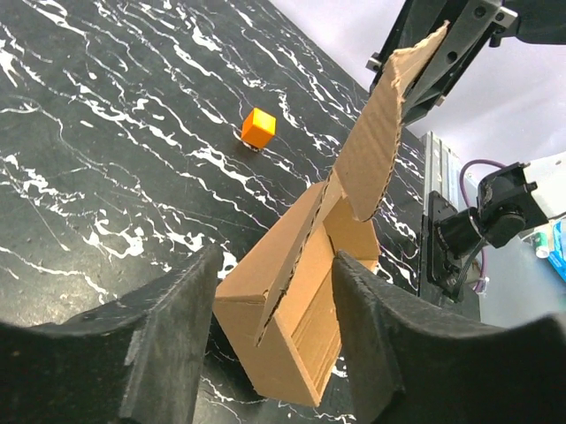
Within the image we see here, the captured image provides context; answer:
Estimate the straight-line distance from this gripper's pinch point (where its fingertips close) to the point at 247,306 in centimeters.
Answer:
6.9

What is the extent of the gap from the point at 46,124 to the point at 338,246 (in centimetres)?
28.8

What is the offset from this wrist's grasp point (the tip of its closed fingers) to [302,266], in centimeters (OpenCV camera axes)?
(2.7, 3.1, 18.8)

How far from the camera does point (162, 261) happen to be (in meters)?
0.277

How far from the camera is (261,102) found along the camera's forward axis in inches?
17.81

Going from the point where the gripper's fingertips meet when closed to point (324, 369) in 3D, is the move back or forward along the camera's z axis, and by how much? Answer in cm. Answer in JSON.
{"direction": "forward", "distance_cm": 10.5}

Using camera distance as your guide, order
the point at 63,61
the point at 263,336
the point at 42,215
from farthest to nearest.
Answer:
1. the point at 63,61
2. the point at 42,215
3. the point at 263,336

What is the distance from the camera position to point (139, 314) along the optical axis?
77 millimetres

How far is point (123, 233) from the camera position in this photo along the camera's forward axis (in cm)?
27.0

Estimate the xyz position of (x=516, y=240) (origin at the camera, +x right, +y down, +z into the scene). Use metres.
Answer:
(0.519, 0.057, 0.744)

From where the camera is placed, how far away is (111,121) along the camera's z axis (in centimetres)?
31.1

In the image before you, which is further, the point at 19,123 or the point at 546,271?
the point at 546,271

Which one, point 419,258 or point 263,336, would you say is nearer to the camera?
point 263,336

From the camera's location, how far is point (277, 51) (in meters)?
0.539

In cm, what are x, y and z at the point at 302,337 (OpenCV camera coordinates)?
(2.2, 10.3, 28.8)

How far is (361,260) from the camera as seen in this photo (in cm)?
36.3

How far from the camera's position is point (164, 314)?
0.083 metres

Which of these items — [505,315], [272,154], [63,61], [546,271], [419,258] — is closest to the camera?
[63,61]

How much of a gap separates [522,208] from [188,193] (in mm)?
412

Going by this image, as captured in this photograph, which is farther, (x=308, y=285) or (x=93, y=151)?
(x=308, y=285)

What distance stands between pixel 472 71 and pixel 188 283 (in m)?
0.711

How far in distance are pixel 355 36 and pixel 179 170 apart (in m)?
0.496

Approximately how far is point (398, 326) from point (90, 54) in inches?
14.90

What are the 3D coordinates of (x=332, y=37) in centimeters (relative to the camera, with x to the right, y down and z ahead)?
(10.7, -33.7, 65.6)

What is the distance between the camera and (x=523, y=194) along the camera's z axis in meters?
0.430

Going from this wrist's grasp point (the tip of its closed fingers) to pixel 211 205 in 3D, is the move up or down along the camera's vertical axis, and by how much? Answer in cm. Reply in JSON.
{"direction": "up", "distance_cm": 2.7}

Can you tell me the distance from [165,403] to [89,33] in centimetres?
38.2
